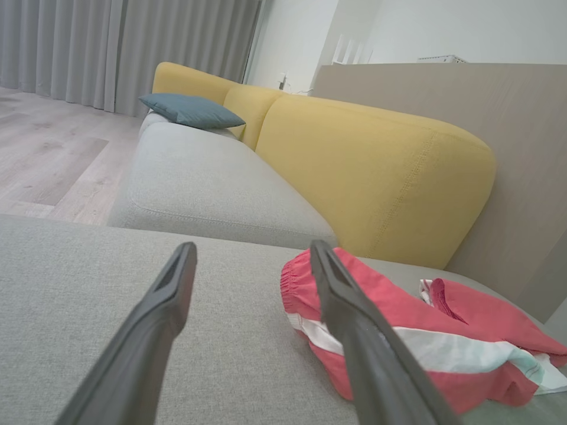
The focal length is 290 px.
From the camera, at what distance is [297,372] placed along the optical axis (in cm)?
26.0

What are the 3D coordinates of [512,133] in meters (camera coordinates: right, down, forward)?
(0.602, -0.209, 0.817)

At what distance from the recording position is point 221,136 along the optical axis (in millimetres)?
1561

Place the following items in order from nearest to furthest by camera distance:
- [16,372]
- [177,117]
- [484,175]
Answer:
[16,372] < [484,175] < [177,117]

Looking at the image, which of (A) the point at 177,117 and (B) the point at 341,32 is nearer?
(A) the point at 177,117

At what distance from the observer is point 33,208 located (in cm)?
95.8

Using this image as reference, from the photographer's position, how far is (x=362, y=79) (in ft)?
4.785

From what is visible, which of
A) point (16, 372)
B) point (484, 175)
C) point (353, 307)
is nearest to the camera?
point (353, 307)

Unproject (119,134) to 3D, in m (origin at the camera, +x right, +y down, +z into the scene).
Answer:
(-1.389, -0.670, 2.326)

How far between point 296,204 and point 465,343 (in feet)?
1.970

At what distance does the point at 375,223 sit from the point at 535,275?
387mm

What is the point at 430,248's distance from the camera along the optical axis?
80.4cm

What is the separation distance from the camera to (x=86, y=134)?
6.634 feet

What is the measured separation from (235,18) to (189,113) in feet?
7.825

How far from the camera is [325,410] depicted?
0.237 m

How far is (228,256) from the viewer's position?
0.419 m

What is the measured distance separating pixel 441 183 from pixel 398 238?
6.33 inches

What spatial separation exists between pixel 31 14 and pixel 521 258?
4131mm

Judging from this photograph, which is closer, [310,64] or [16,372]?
[16,372]

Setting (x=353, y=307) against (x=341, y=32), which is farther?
(x=341, y=32)

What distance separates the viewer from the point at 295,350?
0.924 ft

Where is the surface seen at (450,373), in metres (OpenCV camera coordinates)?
(0.149, 0.144, 0.262)

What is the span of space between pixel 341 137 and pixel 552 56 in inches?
28.17
